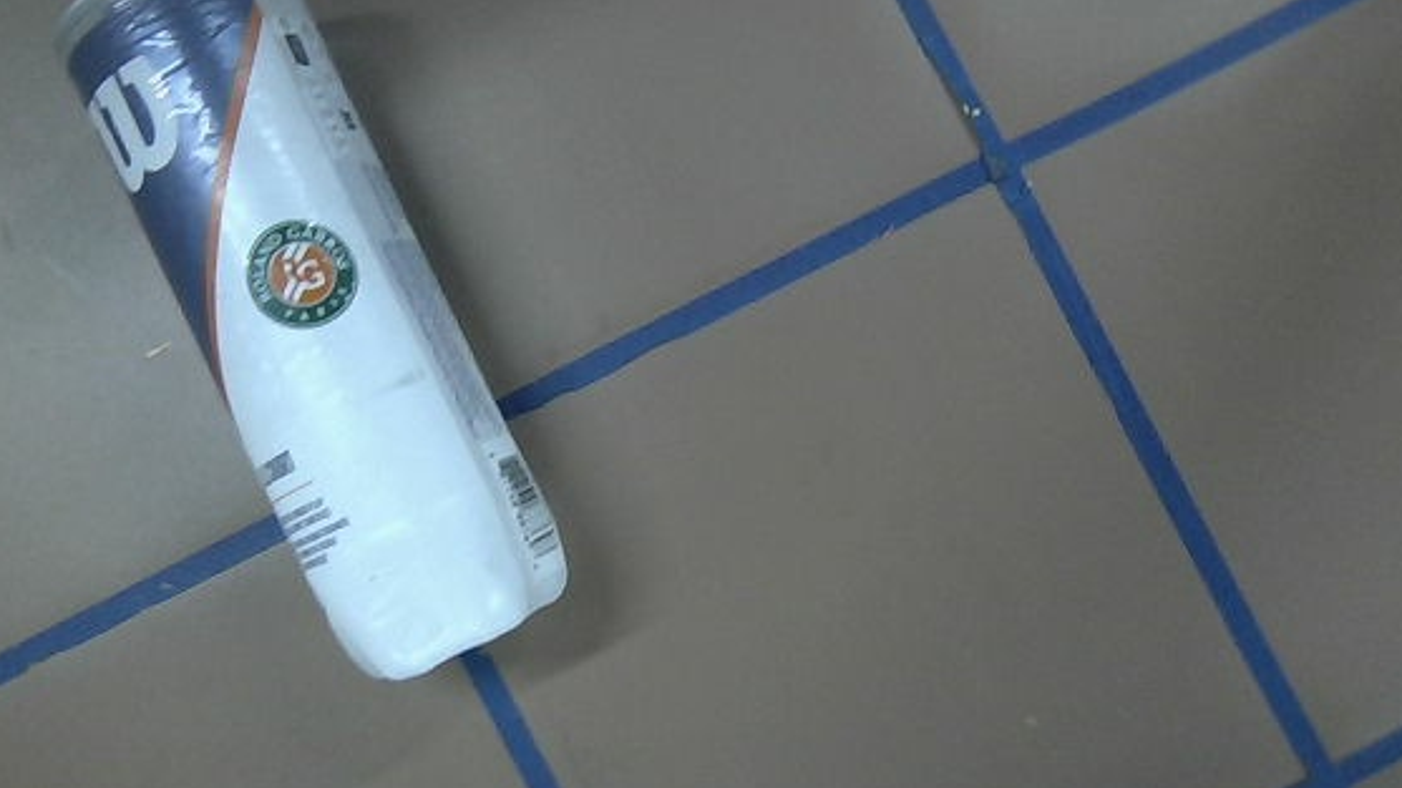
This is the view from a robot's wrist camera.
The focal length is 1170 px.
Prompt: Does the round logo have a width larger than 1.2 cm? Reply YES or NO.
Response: YES

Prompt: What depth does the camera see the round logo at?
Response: 32.4 cm

